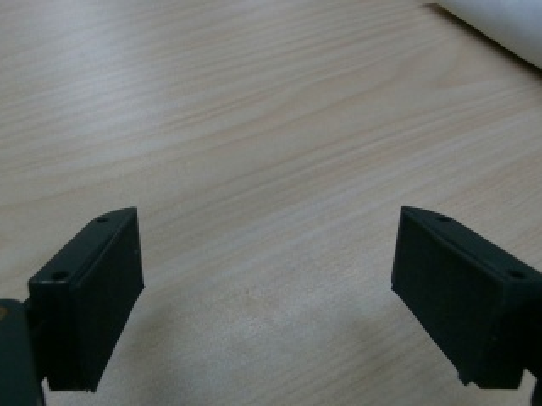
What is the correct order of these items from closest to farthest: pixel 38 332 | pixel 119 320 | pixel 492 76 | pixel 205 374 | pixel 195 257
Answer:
1. pixel 38 332
2. pixel 119 320
3. pixel 205 374
4. pixel 195 257
5. pixel 492 76

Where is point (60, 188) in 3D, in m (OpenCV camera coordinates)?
(-0.081, -0.006, 0.135)

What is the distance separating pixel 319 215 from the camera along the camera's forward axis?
138mm

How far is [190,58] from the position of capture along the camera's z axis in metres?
0.19

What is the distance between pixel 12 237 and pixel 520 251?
0.18m

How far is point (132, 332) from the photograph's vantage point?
106 mm

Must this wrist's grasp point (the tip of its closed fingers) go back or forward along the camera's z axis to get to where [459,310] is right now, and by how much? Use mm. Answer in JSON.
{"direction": "back", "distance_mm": 37}

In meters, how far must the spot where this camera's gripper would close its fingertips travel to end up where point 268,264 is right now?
0.02

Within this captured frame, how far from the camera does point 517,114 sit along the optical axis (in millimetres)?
181

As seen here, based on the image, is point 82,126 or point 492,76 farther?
point 492,76

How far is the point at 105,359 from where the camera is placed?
2.90 inches

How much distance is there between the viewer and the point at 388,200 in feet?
0.47

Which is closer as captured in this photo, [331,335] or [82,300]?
[82,300]

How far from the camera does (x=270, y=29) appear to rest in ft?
0.70

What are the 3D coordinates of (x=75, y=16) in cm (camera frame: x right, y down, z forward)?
(-11.8, -11.3, 21.1)

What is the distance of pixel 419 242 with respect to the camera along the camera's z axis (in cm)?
8.9

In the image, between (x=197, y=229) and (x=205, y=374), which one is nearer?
(x=205, y=374)

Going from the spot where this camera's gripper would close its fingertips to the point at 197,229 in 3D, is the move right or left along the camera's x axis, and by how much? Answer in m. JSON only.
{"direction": "left", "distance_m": 0.026}

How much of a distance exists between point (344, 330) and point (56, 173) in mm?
121

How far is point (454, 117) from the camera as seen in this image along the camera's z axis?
6.97 inches

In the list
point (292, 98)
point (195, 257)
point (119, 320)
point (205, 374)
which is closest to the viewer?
point (119, 320)

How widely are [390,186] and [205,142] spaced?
7.7 cm

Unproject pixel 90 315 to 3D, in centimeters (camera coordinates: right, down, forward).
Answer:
(-3.4, 2.2, 6.7)

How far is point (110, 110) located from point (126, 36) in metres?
0.07

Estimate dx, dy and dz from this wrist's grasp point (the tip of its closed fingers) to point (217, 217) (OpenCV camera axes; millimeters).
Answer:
(-19, -2, 20)

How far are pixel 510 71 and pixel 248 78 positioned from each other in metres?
0.14

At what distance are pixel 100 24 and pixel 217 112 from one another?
0.11m
